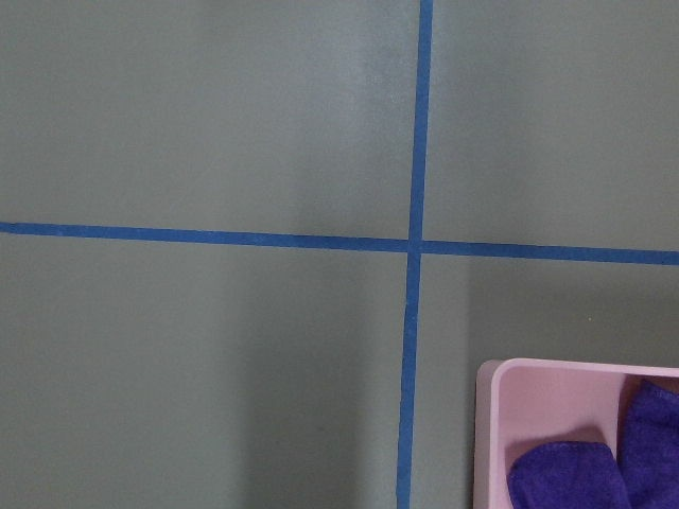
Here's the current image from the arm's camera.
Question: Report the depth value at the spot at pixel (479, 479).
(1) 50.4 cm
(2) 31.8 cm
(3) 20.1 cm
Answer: (2)

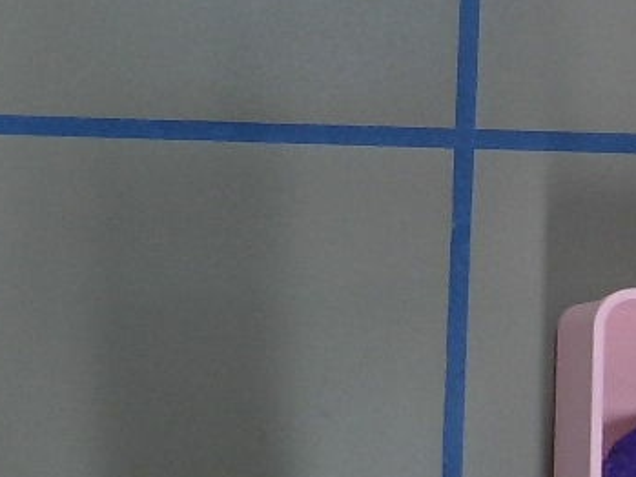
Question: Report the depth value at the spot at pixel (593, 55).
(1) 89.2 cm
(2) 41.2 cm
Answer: (2)

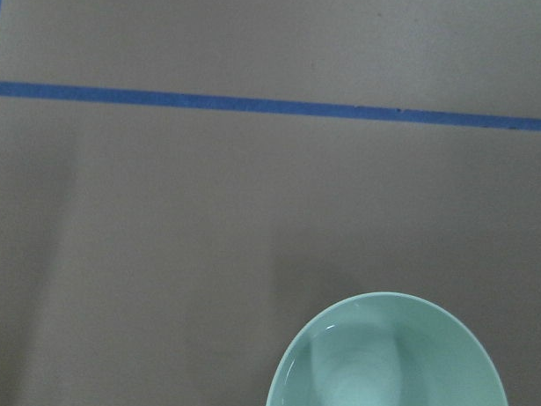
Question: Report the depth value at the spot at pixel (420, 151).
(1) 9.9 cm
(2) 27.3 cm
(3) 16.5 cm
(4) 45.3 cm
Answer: (2)

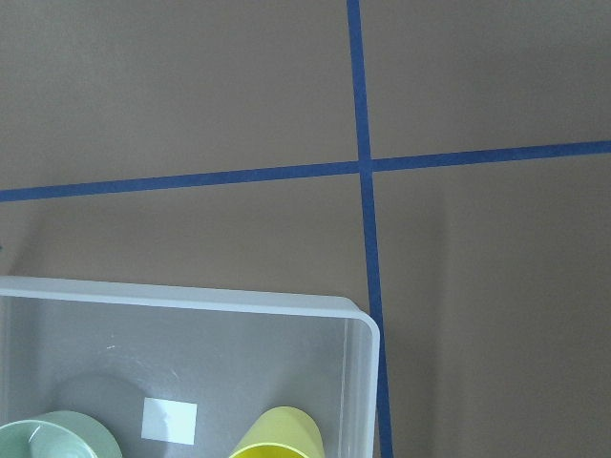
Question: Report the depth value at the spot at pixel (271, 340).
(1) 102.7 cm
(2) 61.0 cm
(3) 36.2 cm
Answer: (3)

